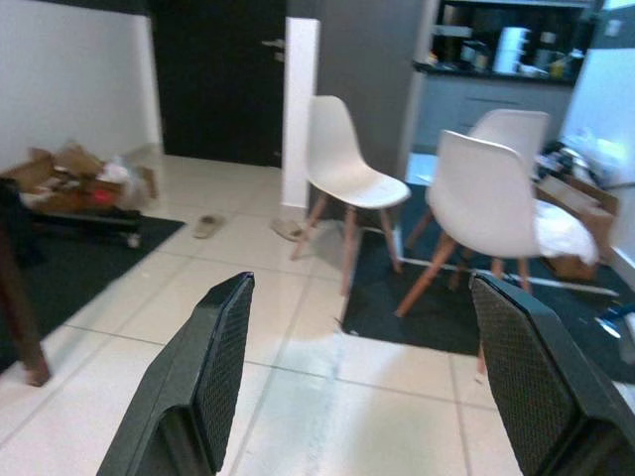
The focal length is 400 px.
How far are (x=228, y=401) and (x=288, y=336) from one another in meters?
1.233

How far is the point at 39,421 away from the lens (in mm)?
950

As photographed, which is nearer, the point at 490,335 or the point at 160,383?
the point at 160,383

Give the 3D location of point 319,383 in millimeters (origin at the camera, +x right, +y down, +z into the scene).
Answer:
(8, 419, 1116)

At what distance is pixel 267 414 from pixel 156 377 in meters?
1.040

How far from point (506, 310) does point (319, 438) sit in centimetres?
99.7

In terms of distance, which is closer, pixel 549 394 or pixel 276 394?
pixel 549 394

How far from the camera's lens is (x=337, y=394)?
3.560 ft

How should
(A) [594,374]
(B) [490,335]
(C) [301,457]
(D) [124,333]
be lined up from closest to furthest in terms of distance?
(A) [594,374] < (B) [490,335] < (C) [301,457] < (D) [124,333]

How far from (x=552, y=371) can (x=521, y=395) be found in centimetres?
1.3

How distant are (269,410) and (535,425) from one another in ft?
3.436

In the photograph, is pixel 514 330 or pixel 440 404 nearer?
pixel 514 330

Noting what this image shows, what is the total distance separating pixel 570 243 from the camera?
1.077 metres

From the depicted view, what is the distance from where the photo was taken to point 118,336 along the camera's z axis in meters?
1.227

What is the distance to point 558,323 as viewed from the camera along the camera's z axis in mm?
83

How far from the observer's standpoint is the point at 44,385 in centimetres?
104.7

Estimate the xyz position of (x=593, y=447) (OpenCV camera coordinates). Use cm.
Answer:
(4.5, 3.5, 6.5)

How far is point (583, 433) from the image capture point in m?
0.065

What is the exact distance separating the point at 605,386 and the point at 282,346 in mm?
1225

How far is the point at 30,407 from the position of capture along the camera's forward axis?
98.5cm

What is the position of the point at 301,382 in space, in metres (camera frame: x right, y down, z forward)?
(-0.045, 0.415, 1.115)

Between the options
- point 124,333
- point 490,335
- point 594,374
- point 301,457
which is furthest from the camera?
point 124,333

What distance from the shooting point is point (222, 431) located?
0.269 ft
